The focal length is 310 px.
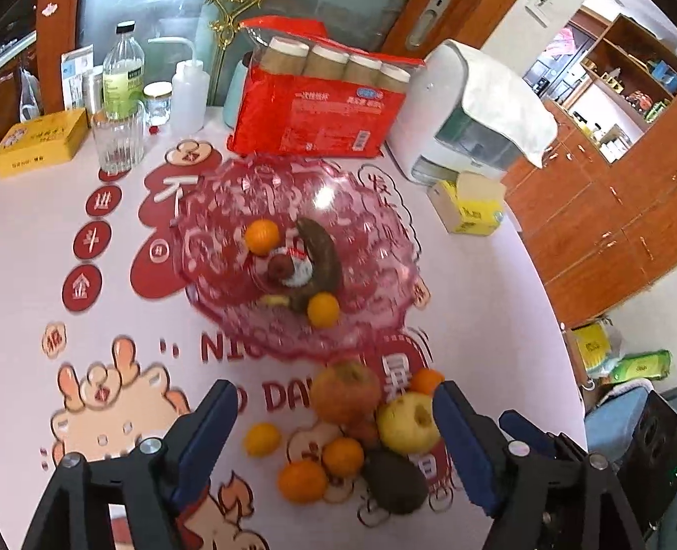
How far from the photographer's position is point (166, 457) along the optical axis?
0.063 metres

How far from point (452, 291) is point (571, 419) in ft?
1.333

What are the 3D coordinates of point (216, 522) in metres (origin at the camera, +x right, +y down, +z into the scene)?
(-0.113, 0.225, 0.196)

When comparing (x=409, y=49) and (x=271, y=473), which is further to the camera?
(x=409, y=49)

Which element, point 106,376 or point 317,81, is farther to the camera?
point 317,81

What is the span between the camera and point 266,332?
0.265 metres

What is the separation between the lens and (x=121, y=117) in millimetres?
366

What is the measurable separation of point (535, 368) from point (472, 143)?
1.444 ft

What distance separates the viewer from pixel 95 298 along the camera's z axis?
259 mm

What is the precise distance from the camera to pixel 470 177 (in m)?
0.528

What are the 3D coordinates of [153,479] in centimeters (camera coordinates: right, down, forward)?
(-4.7, 5.0, 5.4)

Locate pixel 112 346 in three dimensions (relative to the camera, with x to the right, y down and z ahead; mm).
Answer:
(-231, 67, 244)

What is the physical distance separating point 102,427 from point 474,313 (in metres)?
0.528

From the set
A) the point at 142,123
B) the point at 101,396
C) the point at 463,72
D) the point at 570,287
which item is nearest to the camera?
the point at 101,396

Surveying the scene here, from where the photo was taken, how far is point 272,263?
339mm

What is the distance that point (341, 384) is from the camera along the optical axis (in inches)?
10.44

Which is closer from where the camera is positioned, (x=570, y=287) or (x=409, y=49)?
(x=409, y=49)

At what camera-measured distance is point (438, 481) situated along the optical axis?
0.970 feet

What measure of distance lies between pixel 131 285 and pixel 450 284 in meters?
0.454

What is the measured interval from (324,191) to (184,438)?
14.70 inches

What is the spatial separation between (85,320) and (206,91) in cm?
39.1

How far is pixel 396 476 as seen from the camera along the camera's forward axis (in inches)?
9.50

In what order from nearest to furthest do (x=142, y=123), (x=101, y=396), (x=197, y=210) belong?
(x=101, y=396)
(x=197, y=210)
(x=142, y=123)
